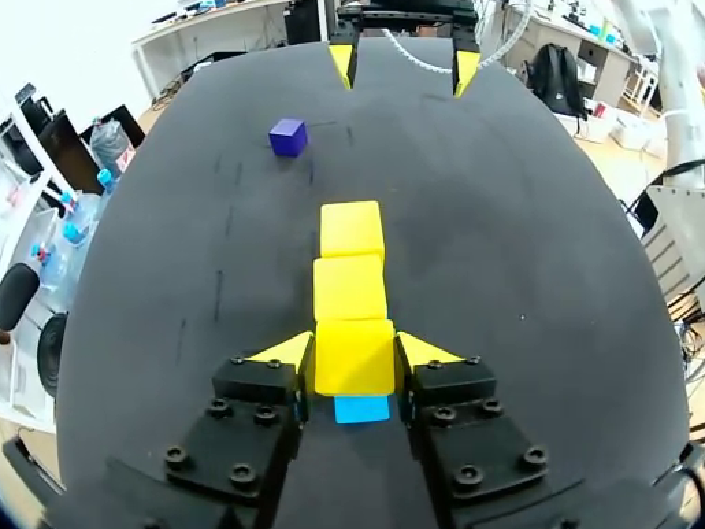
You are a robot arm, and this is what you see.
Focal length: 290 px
The breadth of the purple cube @ (x=286, y=134) is about 4 centimetres.
Depth-wise, of the purple cube @ (x=286, y=134) and the blue cube @ (x=363, y=410), the nearer is the blue cube.
